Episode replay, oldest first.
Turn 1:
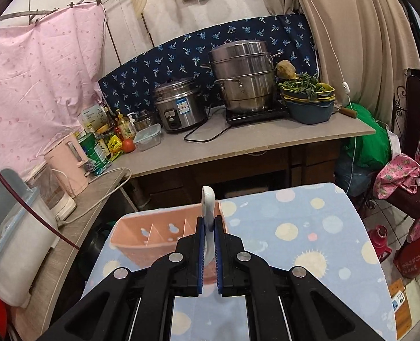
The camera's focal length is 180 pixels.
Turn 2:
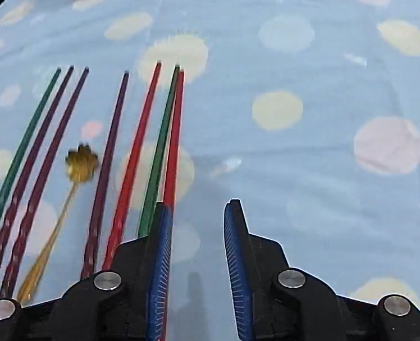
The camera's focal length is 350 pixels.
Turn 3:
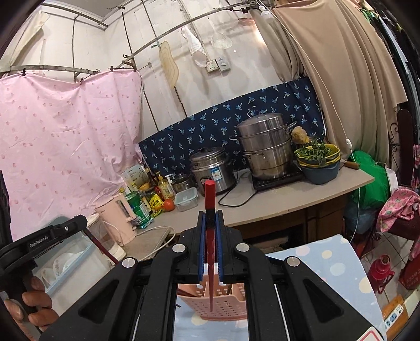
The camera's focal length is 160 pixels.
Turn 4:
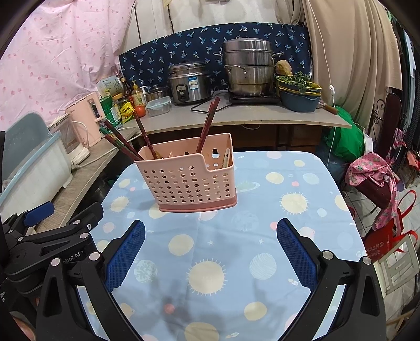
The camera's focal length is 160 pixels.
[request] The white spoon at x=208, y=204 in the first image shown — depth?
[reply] Estimated at 10.7 cm.
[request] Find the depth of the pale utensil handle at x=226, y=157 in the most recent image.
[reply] 32.9 cm.
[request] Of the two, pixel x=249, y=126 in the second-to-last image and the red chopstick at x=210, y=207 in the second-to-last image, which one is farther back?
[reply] pixel x=249, y=126 in the second-to-last image
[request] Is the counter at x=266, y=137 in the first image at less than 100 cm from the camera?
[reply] Yes.
